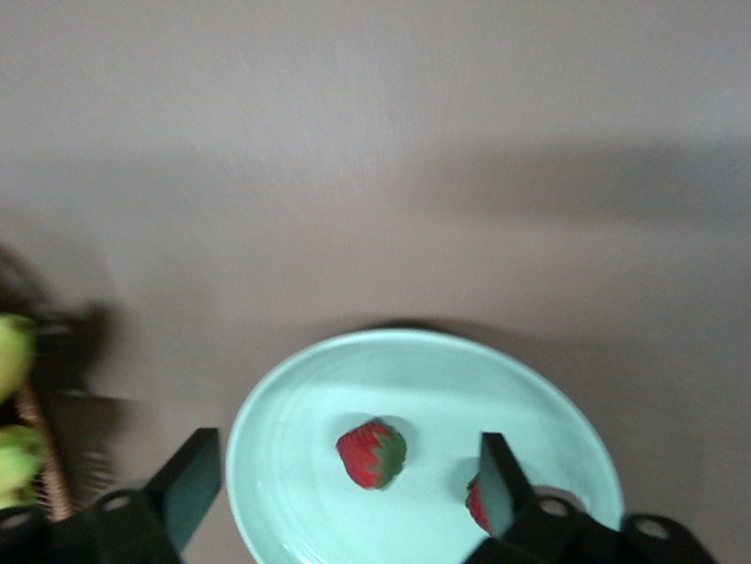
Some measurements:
the move, not forward, that aims the claw at the plate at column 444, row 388?
The end effector points straight at the plate after shifting 4.3 centimeters to the right and 0.6 centimeters up.
For this frame, decide whether the end effector is aligned with the small red strawberry at column 371, row 451 to within 1 centimeter. True or false?
False
In the image from the wrist camera, what shift lines the gripper up on the fruit basket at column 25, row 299?
You point straight at the fruit basket after moving 20.2 centimeters to the left and 4.6 centimeters up.
